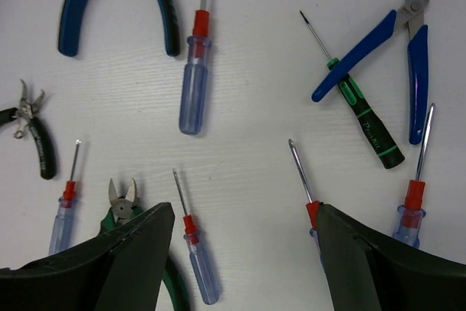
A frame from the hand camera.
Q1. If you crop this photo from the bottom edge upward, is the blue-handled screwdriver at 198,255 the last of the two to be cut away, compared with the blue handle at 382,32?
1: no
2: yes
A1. 1: no

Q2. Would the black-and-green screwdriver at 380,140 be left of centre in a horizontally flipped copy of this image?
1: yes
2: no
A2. 1: yes

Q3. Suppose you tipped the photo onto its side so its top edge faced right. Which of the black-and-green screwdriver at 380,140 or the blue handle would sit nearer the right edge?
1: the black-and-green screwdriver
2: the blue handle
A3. 2: the blue handle

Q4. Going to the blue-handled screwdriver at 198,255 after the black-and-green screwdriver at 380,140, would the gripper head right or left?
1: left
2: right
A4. 1: left

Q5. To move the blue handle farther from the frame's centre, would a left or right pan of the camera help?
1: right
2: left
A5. 2: left

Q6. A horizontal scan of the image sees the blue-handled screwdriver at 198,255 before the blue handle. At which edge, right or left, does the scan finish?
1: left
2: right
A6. 2: right

